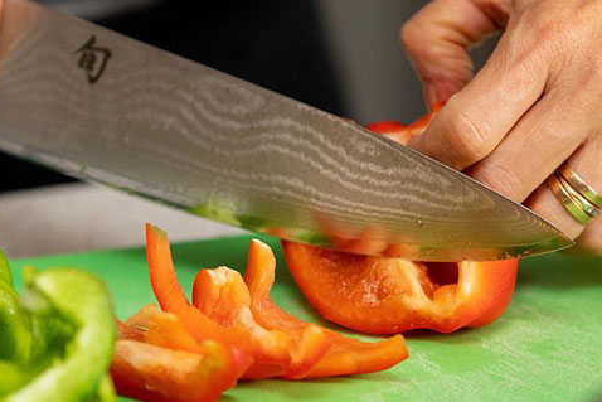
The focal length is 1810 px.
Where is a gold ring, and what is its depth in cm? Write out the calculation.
Position in the image: (568, 199)
Opposite edges: (549, 177), (587, 222)
Size in pixels = sqrt((587 - 549)**2 + (222 - 177)**2) = 59 px
True size ~ 2.0 cm
Distance = focal length * true size / size in pixels = 1810 * 2.0 / 59 = 61.4 cm
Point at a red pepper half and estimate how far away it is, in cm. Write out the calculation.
Position in the image: (401, 280)
Opposite edges: (287, 265), (511, 295)
Size in pixels = sqrt((511 - 287)**2 + (295 - 265)**2) = 226 px
True size ~ 7.5 cm
Distance = focal length * true size / size in pixels = 1810 * 7.5 / 226 = 60.1 cm
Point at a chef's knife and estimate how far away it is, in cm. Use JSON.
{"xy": [228, 144], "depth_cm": 63.6}
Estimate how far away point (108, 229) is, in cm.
76.9
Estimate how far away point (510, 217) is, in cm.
59.3
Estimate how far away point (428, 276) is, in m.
0.625
